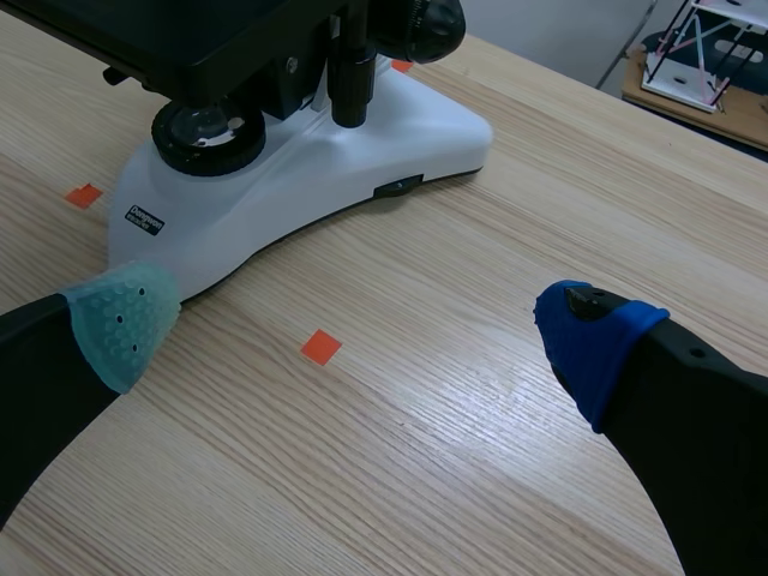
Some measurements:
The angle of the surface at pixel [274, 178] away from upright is 49 degrees.
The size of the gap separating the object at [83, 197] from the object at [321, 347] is 20 centimetres.
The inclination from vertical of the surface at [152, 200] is 67 degrees.
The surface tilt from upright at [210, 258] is 8 degrees.
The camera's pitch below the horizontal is 59 degrees.
